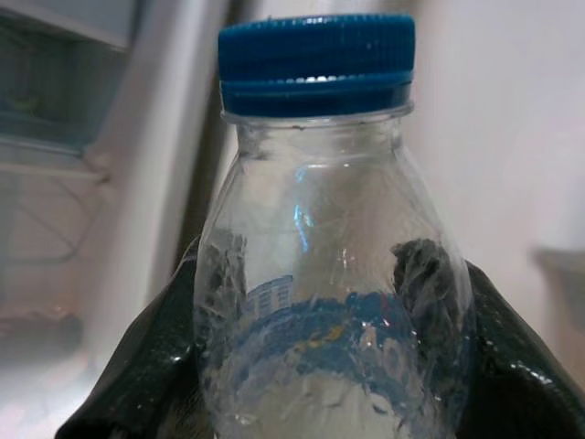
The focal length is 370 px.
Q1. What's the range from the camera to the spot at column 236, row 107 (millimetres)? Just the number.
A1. 65

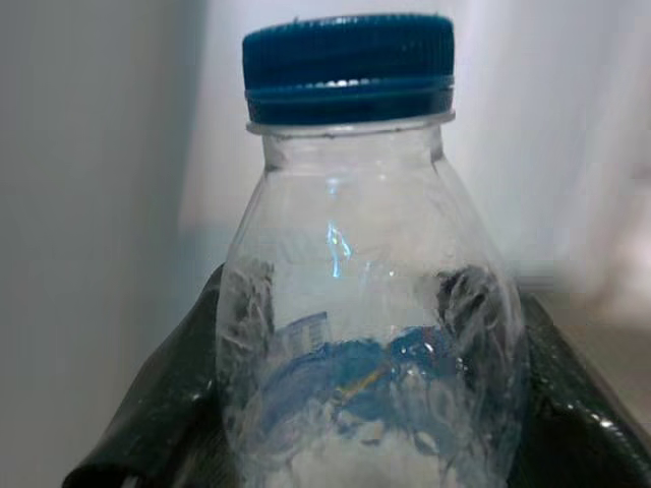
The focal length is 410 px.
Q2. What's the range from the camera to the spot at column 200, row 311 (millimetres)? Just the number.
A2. 71

